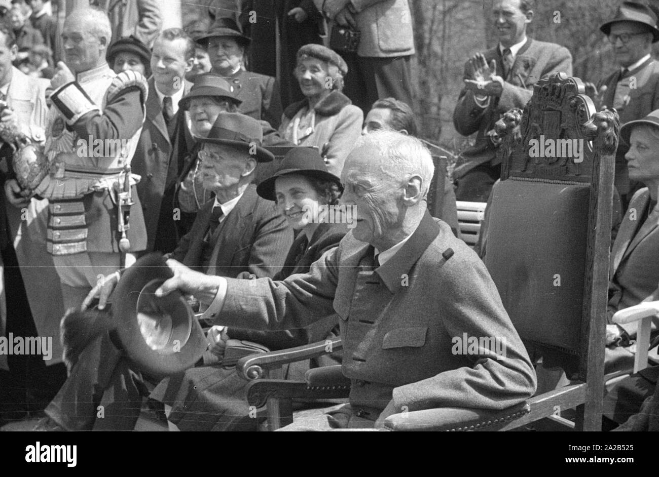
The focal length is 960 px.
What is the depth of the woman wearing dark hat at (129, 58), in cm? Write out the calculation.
Endpoints: (106, 57), (151, 57)
Physical size ≈ 19.9 cm
Size in the image = 151 - 106 = 45 px
Distance = focal length · physical size / size in the image = 960 · 19.9 / 45 = 424.5 cm
